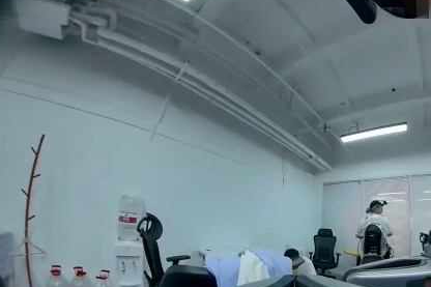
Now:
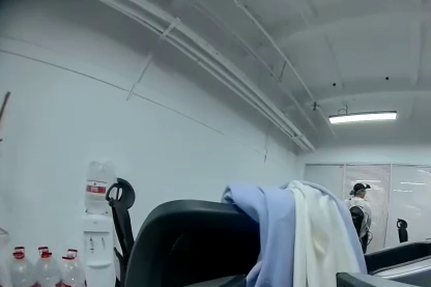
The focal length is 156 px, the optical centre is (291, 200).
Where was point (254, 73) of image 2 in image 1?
[265, 103]
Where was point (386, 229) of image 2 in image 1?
[411, 243]
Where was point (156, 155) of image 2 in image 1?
[181, 188]
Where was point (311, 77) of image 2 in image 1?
[319, 99]
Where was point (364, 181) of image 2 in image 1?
[382, 196]
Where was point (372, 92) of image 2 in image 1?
[380, 106]
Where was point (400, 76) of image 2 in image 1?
[406, 85]
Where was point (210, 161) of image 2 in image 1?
[231, 189]
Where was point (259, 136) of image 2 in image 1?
[276, 161]
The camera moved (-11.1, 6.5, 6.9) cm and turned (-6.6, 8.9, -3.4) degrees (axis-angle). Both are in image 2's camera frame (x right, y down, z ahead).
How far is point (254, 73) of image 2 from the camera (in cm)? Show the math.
Same point in image 1: (265, 103)
Lens distortion: too large to triangulate
Depth by eye: about 228.8 cm
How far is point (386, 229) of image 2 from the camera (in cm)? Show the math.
Same point in image 1: (411, 243)
Lens distortion: too large to triangulate
Depth by eye: about 311.4 cm
